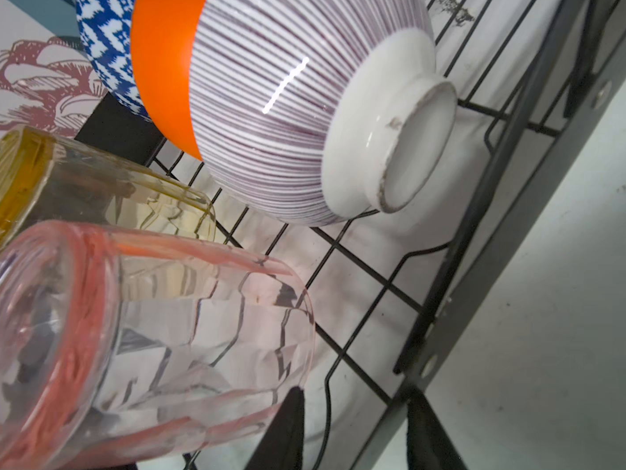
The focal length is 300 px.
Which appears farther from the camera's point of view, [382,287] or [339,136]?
[382,287]

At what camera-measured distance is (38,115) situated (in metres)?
0.426

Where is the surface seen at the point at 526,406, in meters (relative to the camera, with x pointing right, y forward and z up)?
(0.080, 0.101, -0.061)

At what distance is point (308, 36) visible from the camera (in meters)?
0.076

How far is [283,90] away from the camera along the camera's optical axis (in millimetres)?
81

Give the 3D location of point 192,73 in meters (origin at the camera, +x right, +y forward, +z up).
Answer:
(-0.032, 0.088, 0.042)

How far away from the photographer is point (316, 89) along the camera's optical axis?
0.264 feet

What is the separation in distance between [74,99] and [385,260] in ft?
1.519

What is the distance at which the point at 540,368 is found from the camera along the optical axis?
0.334 ft

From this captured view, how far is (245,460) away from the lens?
159mm

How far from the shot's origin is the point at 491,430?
10.5cm

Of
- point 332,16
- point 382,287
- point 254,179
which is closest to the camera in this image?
point 332,16

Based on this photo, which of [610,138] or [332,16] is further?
[610,138]

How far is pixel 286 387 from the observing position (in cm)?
13.1

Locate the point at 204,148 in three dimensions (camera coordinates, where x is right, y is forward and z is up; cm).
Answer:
(-3.2, 9.8, 2.5)

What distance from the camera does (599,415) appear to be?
8.9 centimetres

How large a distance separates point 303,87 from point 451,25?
14.2 centimetres

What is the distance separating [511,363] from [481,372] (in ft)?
0.040

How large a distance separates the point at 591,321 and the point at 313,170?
0.114 meters

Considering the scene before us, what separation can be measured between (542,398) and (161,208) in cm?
20.4

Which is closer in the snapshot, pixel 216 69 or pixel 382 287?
pixel 216 69

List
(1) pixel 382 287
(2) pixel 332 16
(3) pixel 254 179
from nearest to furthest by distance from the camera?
(2) pixel 332 16 → (3) pixel 254 179 → (1) pixel 382 287

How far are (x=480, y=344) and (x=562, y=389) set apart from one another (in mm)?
30
